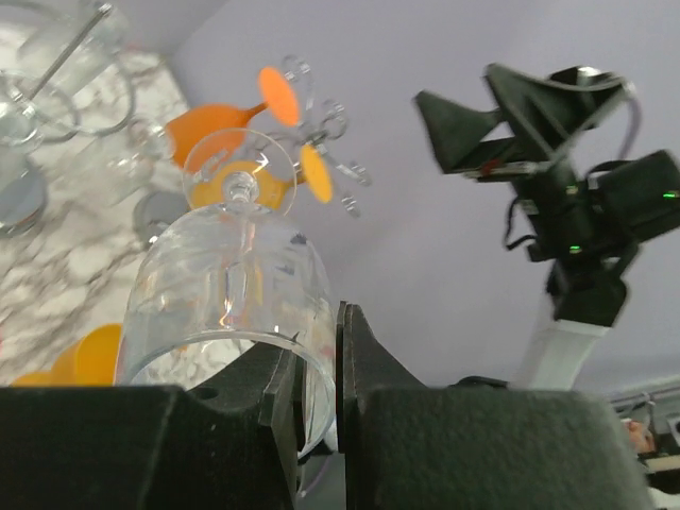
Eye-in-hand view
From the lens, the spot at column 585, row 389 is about 78 cm away.
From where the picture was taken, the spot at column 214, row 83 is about 91 cm away.
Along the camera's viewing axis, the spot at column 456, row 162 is 41 cm out.
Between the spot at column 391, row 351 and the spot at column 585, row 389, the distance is 38 cm.
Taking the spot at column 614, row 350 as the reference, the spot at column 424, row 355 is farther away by 16 cm.
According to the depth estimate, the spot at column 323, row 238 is 91 cm from the camera.
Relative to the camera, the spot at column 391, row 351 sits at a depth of 93 cm.
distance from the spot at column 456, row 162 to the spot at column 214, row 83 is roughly 71 cm
